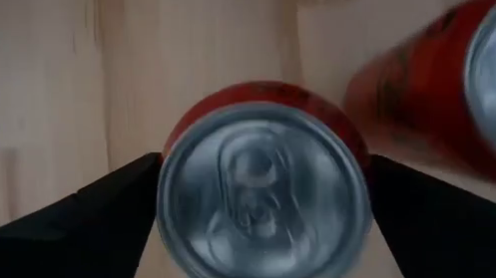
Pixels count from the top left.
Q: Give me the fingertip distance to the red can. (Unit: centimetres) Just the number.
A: 2
